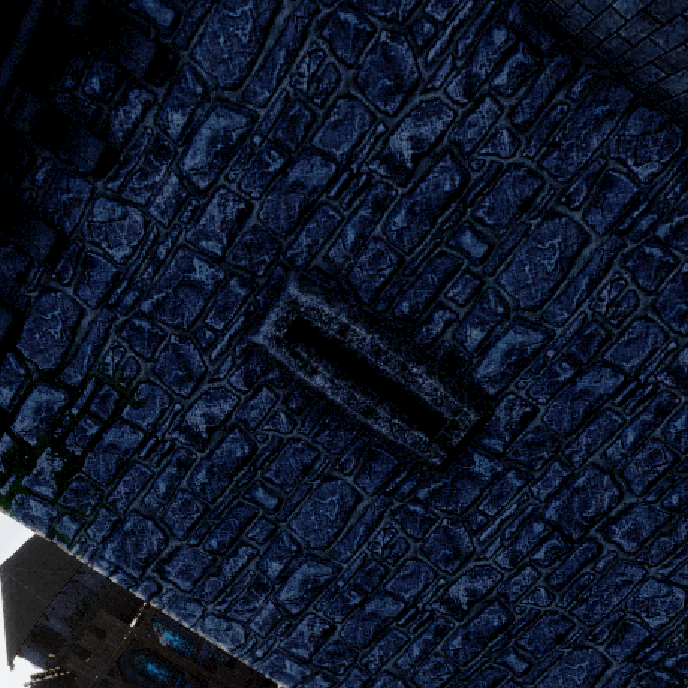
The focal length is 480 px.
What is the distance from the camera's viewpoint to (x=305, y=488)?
532 cm

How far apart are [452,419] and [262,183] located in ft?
9.81

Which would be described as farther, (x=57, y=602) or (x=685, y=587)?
(x=57, y=602)

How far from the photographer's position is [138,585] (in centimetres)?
574

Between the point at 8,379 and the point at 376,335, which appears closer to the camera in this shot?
the point at 376,335

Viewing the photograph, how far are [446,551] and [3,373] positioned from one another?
17.4ft

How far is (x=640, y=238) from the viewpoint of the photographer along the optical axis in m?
4.66

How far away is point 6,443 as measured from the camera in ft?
17.4

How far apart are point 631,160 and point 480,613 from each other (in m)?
5.06

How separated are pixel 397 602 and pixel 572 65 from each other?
5.81 metres

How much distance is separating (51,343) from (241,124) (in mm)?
3038

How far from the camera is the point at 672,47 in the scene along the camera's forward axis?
3.65 meters

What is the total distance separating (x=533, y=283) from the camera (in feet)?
15.7

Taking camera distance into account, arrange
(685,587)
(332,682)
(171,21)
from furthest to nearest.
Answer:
(332,682)
(685,587)
(171,21)

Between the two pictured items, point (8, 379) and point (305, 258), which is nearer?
point (305, 258)

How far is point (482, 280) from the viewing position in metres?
4.78

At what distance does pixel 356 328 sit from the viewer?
4674 millimetres

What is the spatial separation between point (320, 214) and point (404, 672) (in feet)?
18.0

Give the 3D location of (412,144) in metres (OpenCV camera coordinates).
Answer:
(0.62, -1.87, 4.52)

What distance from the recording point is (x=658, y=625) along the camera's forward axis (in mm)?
5590

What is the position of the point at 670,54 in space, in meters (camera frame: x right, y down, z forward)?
(2.45, -2.18, 3.72)

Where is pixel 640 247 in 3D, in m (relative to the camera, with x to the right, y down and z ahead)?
(2.81, -0.92, 4.68)

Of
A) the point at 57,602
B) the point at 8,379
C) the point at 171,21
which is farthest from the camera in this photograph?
the point at 57,602
